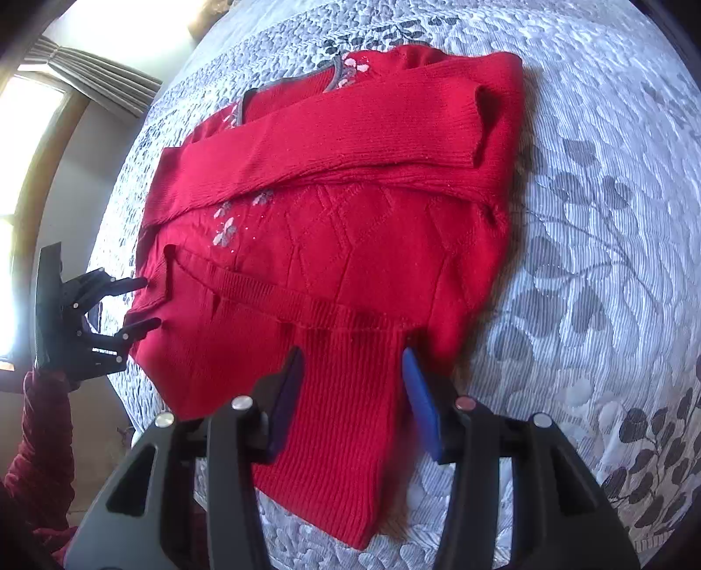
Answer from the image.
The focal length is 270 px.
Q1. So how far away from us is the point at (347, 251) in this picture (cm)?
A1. 17.1 centimeters.

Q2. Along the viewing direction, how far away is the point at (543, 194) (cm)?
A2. 11.9 centimeters.

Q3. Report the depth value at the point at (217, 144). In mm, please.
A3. 277 millimeters.

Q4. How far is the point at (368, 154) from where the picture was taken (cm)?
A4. 16.9 centimeters.

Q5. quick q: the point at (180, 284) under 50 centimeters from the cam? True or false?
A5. True.

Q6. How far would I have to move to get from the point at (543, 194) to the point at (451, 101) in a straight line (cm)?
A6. 8.9 centimeters.

